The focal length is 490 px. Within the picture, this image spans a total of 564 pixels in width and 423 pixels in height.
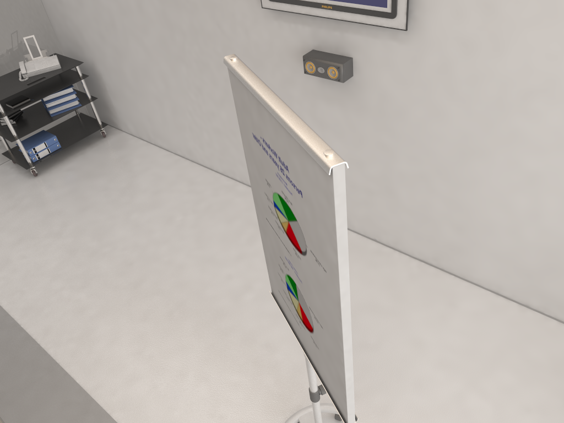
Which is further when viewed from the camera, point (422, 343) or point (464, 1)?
point (422, 343)

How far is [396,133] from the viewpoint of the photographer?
302 cm

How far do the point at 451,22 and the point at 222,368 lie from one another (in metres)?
2.34

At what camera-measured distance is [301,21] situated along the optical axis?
9.88 feet

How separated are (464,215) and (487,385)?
1000mm

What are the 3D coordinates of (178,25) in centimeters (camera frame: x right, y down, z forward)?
(-81, -145, 381)

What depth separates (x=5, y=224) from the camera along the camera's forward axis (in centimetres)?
444

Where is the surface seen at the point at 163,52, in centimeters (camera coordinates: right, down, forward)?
(-101, -135, 415)

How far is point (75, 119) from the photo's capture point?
558 centimetres

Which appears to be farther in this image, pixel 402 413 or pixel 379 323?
pixel 379 323

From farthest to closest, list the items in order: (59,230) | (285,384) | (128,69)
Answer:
(128,69)
(59,230)
(285,384)

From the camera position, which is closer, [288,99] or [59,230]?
[288,99]

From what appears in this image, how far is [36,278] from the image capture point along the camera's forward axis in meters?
3.85

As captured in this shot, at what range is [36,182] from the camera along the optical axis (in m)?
4.93

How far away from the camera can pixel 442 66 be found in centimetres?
257

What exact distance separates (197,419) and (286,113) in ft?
7.38

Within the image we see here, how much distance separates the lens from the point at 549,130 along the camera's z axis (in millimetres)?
2396

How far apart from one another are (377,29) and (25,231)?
3451 millimetres

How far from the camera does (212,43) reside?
12.0ft

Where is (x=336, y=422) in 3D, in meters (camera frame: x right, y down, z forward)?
(0.30, 1.16, 2.70)

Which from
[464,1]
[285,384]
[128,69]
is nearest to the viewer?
[464,1]

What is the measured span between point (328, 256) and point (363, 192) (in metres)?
2.40

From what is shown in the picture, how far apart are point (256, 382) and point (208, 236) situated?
141 cm
